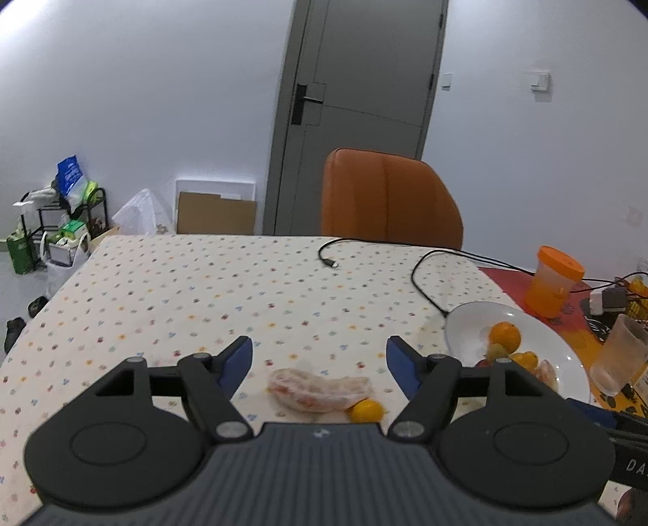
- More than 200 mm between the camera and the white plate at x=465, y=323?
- Yes.
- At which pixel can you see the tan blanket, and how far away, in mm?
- I can't tell, because I don't see any tan blanket.
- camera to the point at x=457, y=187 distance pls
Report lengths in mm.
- About 1374 mm.
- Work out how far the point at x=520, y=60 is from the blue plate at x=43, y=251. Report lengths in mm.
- I'd need a view that shows the blue plate, and this one doesn't.
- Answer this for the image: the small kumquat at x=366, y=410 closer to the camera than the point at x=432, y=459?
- No.
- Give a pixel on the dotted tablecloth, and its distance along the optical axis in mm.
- x=202, y=291, 351 mm
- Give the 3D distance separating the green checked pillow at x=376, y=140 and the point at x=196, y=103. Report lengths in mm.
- No green checked pillow in view, so I can't say.
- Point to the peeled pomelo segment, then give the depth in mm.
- x=320, y=390, 231 mm
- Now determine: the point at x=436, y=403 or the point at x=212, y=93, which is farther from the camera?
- The point at x=212, y=93.
